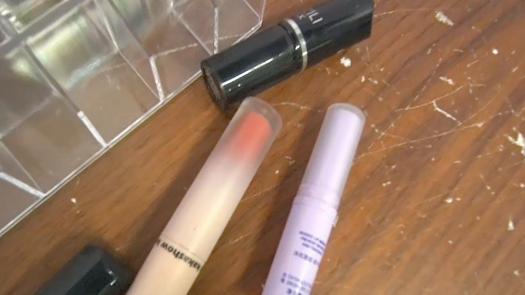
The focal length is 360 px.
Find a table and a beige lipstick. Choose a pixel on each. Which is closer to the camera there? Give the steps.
Table: pixel (515, 21), depth ≈ 19.0 cm
Beige lipstick: pixel (197, 220), depth ≈ 12.9 cm
Comparison: 12.9 < 19.0
Closer to the camera: beige lipstick
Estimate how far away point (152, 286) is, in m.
0.123
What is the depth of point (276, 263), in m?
0.134
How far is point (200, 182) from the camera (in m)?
0.134
